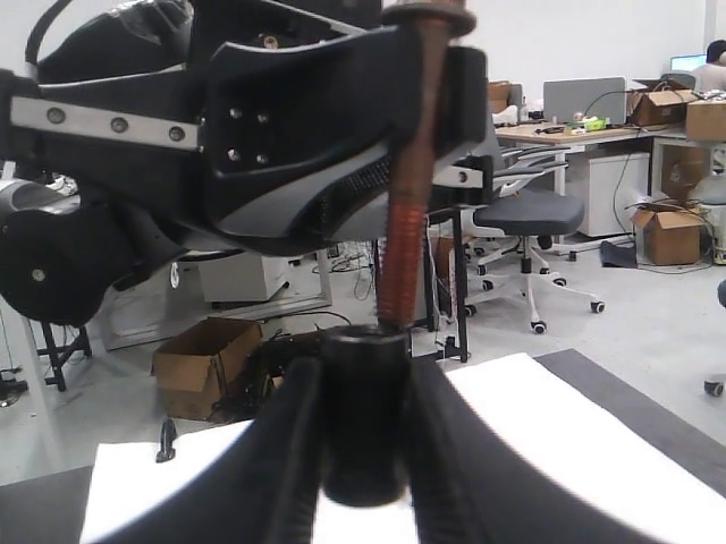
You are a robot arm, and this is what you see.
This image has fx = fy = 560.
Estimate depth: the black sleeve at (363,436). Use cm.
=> 10.6 cm
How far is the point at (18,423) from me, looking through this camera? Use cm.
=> 217.1 cm
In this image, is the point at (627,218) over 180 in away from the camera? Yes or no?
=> no
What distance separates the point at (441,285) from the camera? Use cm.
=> 265.6 cm
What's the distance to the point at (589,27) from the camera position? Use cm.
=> 450.7 cm
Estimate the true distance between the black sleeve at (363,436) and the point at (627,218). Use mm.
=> 3828 mm
